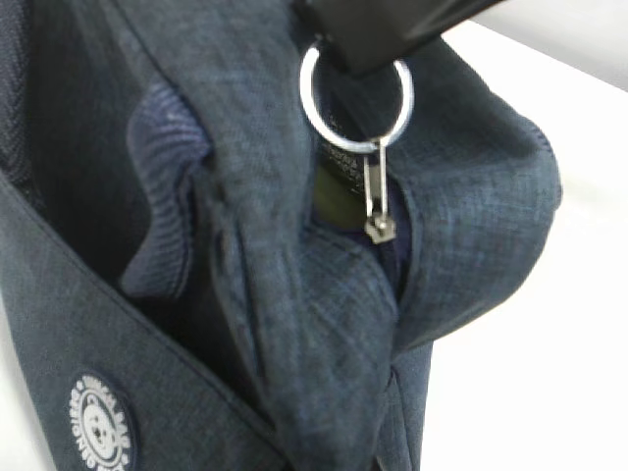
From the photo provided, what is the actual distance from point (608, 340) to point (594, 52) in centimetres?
40.7

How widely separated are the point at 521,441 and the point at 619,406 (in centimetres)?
7.6

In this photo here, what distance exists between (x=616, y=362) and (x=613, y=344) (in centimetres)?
1.3

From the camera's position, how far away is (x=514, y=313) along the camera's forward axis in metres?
0.324

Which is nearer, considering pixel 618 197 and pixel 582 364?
pixel 582 364

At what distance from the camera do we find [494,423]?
10.64 inches

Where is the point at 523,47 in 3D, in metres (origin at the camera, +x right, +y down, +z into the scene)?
(0.251, -0.206, 0.583)

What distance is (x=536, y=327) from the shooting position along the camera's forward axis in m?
0.320

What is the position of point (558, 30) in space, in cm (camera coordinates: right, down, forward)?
(29.3, -22.6, 58.4)

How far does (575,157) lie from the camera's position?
457 millimetres

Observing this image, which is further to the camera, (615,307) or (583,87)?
(583,87)

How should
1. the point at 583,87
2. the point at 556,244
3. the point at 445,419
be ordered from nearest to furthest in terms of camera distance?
the point at 445,419 < the point at 556,244 < the point at 583,87

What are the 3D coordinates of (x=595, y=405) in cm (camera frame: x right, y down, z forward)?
(16.7, 11.1, 29.0)

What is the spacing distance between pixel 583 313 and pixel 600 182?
159 mm

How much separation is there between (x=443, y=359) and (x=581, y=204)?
21.6 cm

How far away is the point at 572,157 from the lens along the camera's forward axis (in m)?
0.456

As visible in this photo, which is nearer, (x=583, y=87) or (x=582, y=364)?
(x=582, y=364)

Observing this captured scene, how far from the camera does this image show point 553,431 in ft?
0.900

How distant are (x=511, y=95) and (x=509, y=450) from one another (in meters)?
0.370

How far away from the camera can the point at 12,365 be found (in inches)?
9.18

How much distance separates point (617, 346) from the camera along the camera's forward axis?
0.322 m

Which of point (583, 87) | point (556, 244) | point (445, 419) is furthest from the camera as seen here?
point (583, 87)

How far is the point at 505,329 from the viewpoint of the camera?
0.313m
